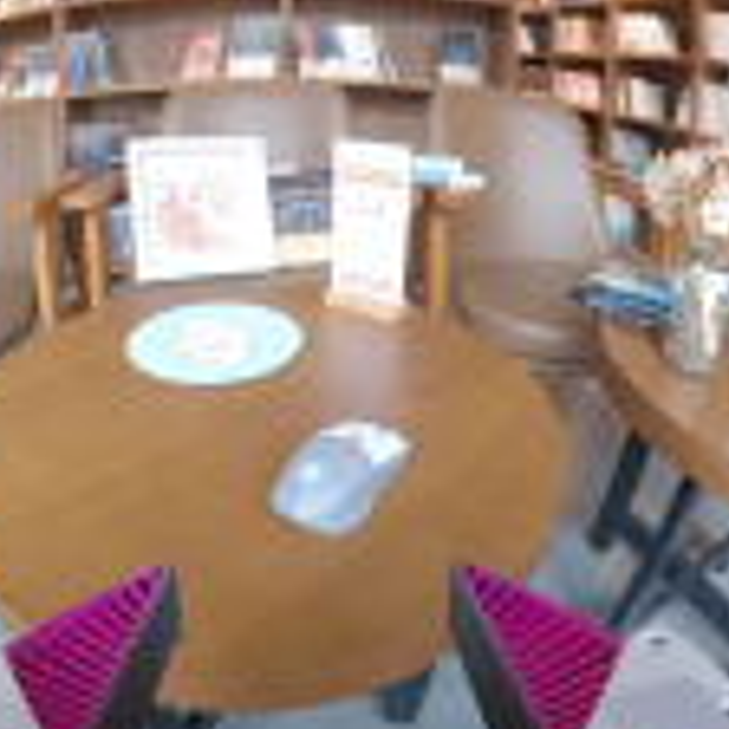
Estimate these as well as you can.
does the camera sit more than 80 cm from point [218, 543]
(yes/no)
no
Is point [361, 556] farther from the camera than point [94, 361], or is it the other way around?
point [94, 361]
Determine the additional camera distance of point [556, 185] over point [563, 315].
31.7 cm
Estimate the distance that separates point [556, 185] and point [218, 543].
126.2 cm
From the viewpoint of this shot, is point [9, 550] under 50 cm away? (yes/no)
yes
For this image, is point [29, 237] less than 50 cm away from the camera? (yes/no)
no
